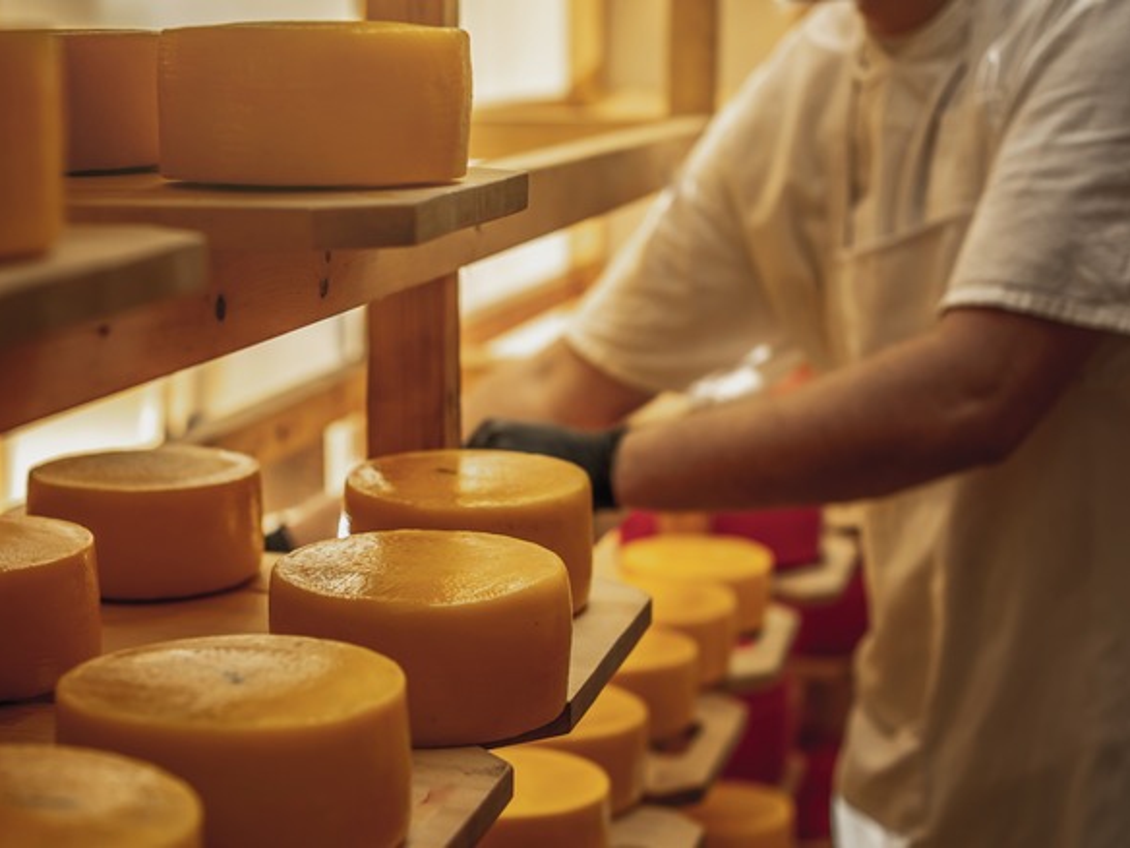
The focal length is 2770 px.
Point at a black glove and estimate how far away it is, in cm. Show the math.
Pixel: (560, 448)
Endpoints: (478, 424), (612, 465)
Size in pixels = √((612 − 478)² + (465 − 424)²) = 140 px
Actual size ≈ 15.5 cm
Distance = focal length × actual size ÷ size in pixels = 2770 × 15.5 ÷ 140 = 306.7 cm
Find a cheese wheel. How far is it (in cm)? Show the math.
Pixel: (314, 103)
Endpoints: (159, 103), (469, 103)
Size in pixels = 469 − 159 = 310 px
Actual size ≈ 21.9 cm
Distance = focal length × actual size ÷ size in pixels = 2770 × 21.9 ÷ 310 = 195.7 cm
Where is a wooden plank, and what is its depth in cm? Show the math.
Pixel: (298, 210)
Endpoints: (66, 210), (519, 210)
Size in pixels = 519 − 66 = 453 px
Actual size ≈ 30.6 cm
Distance = focal length × actual size ÷ size in pixels = 2770 × 30.6 ÷ 453 = 187.1 cm
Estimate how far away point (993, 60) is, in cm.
314.1
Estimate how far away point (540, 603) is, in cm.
209.0
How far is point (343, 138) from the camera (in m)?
1.950
